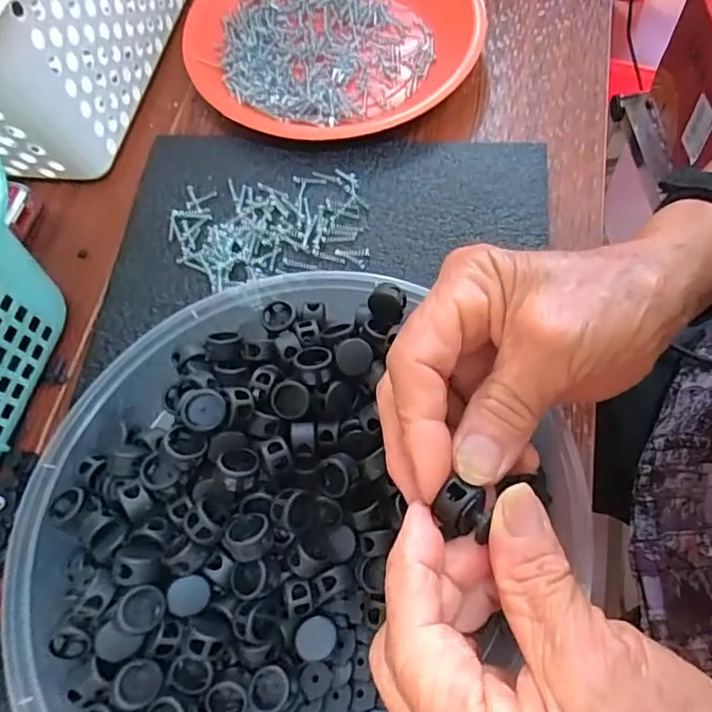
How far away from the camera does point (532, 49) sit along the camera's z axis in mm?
378

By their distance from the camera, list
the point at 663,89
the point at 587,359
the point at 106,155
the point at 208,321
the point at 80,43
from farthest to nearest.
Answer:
the point at 663,89 → the point at 106,155 → the point at 80,43 → the point at 208,321 → the point at 587,359

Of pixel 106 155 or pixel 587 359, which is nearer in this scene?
pixel 587 359

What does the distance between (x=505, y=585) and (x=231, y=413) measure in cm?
13.4

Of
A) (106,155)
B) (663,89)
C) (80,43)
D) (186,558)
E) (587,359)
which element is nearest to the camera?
(587,359)

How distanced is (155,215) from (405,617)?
0.953 feet

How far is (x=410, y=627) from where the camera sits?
145 millimetres

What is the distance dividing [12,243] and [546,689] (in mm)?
303

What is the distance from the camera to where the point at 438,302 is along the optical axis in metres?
0.185

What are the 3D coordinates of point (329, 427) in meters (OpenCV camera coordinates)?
(-0.009, 0.032, 0.255)

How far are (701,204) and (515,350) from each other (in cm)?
12.0

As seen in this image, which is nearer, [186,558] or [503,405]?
[503,405]

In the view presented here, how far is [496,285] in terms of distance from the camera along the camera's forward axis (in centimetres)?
18.6

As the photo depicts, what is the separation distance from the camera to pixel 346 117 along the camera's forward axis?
0.368 m

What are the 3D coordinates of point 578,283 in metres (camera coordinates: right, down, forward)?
(0.076, -0.025, 0.175)

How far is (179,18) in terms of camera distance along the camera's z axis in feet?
1.388

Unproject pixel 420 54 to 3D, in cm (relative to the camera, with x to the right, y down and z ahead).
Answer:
(4.9, -21.0, 38.0)

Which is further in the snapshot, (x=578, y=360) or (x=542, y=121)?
(x=542, y=121)

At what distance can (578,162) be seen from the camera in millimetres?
340

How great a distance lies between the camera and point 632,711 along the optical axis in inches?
4.89

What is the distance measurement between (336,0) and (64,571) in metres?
0.389

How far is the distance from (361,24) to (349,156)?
120 millimetres

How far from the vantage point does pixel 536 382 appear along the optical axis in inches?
6.89
